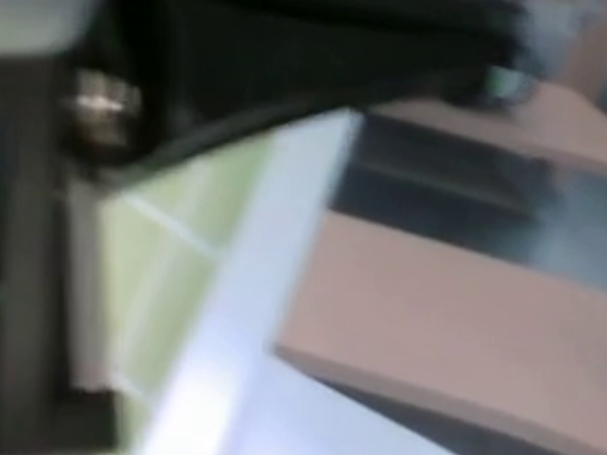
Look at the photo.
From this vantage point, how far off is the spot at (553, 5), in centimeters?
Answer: Looking through the camera, the spot at (553, 5) is about 25.9 cm away.
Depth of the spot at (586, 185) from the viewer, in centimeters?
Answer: The camera sees the spot at (586, 185) at a depth of 25.4 cm.
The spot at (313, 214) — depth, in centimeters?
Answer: The spot at (313, 214) appears at a camera distance of 29.0 cm.
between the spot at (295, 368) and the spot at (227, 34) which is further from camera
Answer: Of the spot at (295, 368) and the spot at (227, 34), the one with the larger depth is the spot at (295, 368).
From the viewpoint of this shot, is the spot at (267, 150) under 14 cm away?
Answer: no
